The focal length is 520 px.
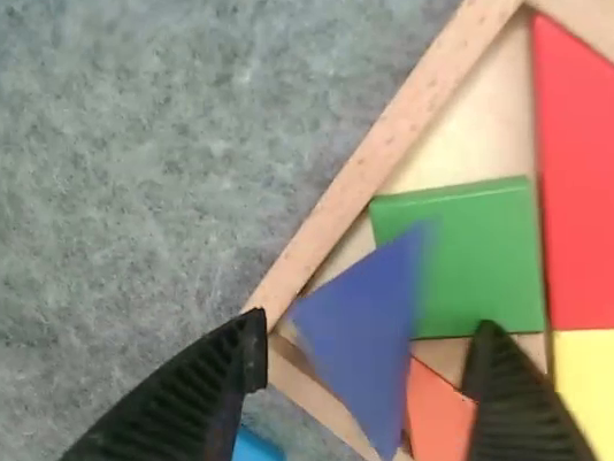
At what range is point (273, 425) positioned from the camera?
16.8cm

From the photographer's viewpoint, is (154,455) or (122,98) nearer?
(154,455)

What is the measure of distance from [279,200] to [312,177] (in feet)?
0.04

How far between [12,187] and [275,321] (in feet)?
0.32

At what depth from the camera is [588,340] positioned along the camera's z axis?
0.412ft

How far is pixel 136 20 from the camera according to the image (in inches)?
5.66

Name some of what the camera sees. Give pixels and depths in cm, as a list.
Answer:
- green square (468, 256): 12.8 cm
- square wooden tray (389, 143): 12.9 cm

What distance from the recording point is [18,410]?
0.653 feet

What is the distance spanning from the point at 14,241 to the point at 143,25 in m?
0.09

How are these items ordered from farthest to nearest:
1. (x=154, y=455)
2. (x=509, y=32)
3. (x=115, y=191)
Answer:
(x=115, y=191) > (x=509, y=32) > (x=154, y=455)

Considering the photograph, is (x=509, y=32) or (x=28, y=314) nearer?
(x=509, y=32)

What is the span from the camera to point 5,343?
0.626 ft

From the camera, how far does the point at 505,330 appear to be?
0.13 metres

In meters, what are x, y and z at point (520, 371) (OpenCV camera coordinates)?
(0.044, 0.029, 0.107)

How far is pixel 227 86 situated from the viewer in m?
0.14

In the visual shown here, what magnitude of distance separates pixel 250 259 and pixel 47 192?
0.230ft

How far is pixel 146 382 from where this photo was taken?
0.10 meters

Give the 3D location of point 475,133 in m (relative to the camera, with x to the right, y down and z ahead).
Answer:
(0.041, -0.023, 0.127)
